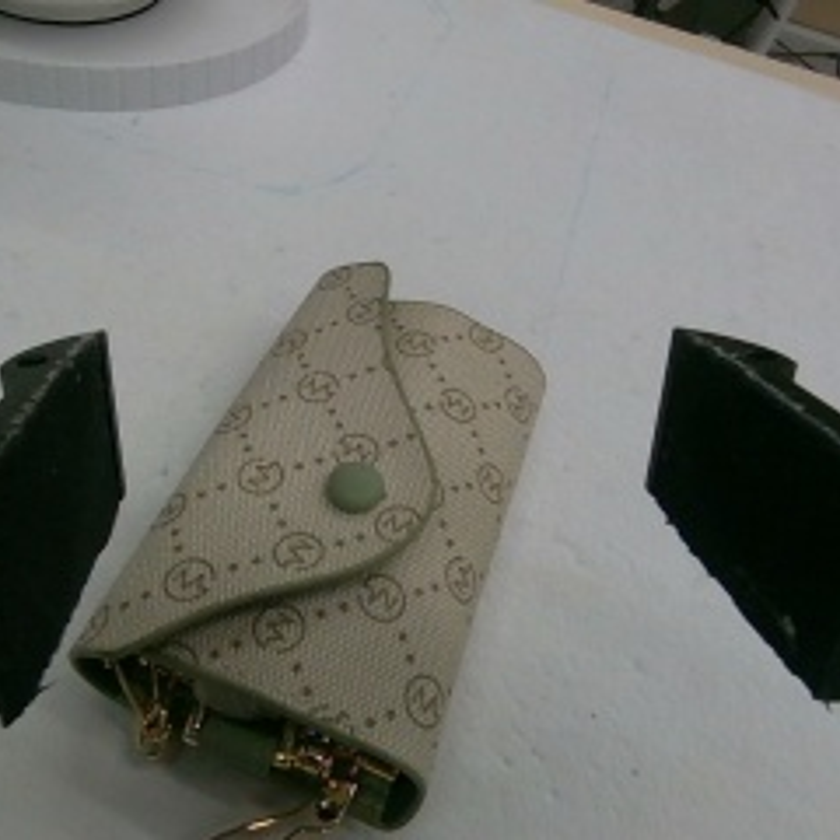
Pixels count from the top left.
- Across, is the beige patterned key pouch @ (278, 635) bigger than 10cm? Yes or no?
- no
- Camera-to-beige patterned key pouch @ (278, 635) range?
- 12.4cm
